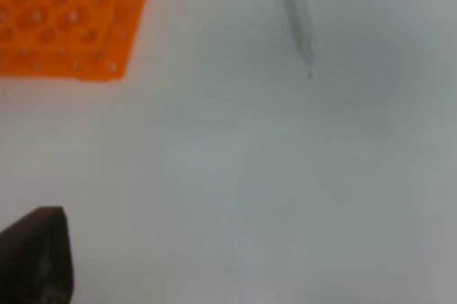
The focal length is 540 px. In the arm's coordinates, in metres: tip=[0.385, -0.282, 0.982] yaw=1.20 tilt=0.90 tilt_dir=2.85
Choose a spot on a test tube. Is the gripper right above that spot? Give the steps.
Test tube: at (295, 11)
Where the gripper would land: below the image
Error right in the image ≈ 0.004 m
Error up in the image ≈ 0.274 m
Image right, in the arm's axes = (cos(yaw), sin(yaw)) = (cos(1.20), sin(1.20)) = (0.362, 0.932)
Image up, in the arm's axes = (-sin(yaw), cos(yaw)) = (-0.932, 0.362)
Move = error right × image right + error up × image up = 0.004 × (0.362, 0.932) + 0.274 × (-0.932, 0.362) = (-0.254, 0.103) m
New position = tip + move = (0.385, -0.282) + (-0.254, 0.103) = (0.131, -0.179) m
Length of the move = √((-0.254)² + 0.103²) = 0.274 m
Lined up (within 0.02 m)? 0.274 ≥ 0.02, so no
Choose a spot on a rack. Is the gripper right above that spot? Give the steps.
Rack: at (55, 6)
Where the gripper would land: below the image
Error right in the image ≈ -0.193 m
Error up in the image ≈ 0.259 m
Image right, in the arm's axes = (cos(yaw), sin(yaw)) = (cos(1.20), sin(1.20)) = (0.362, 0.932)
Image up, in the arm's axes = (-sin(yaw), cos(yaw)) = (-0.932, 0.362)
Move = error right × image right + error up × image up = -0.193 × (0.362, 0.932) + 0.259 × (-0.932, 0.362) = (-0.311, -0.086) m
New position = tip + move = (0.385, -0.282) + (-0.311, -0.086) = (0.074, -0.368) m
Length of the move = √((-0.311)² + (-0.086)²) = 0.323 m
Lined up (within 0.02 m)? 0.323 ≥ 0.02, so no
